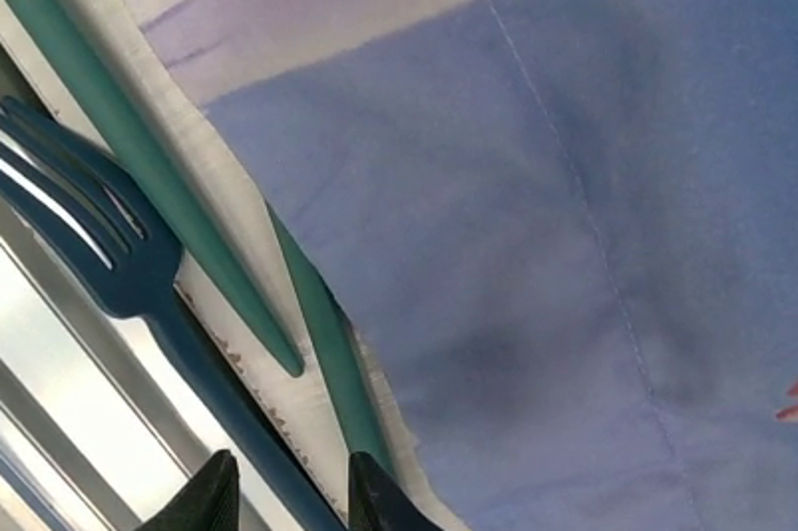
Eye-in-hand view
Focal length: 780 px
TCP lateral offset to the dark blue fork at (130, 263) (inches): left 1.2
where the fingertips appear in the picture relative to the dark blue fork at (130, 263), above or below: below
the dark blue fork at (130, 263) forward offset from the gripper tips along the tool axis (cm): 3.0
